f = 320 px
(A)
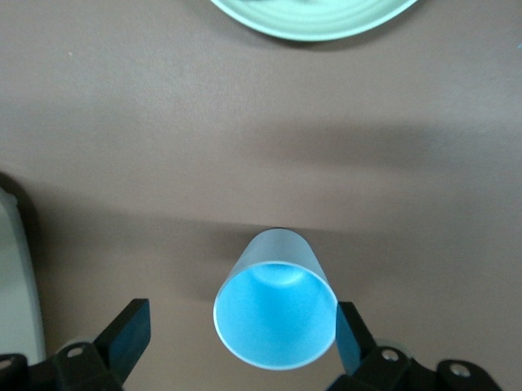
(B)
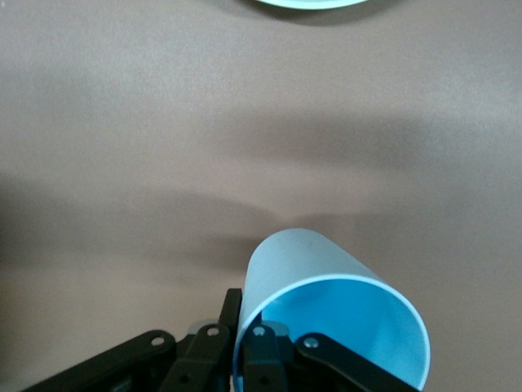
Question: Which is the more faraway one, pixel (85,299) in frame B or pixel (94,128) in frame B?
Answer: pixel (85,299) in frame B

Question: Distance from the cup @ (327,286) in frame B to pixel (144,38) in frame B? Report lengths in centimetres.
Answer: 19.5

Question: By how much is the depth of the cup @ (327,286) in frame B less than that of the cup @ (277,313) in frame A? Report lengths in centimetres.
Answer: 3.3

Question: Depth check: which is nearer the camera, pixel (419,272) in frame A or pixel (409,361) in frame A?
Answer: pixel (409,361) in frame A

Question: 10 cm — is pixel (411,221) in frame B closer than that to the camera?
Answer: no

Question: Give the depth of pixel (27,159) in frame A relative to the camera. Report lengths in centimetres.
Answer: 25.9

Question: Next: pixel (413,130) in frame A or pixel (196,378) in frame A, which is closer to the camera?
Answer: pixel (413,130) in frame A

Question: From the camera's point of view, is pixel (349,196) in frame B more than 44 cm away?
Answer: no

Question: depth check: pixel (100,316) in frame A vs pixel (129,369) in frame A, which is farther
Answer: pixel (100,316) in frame A

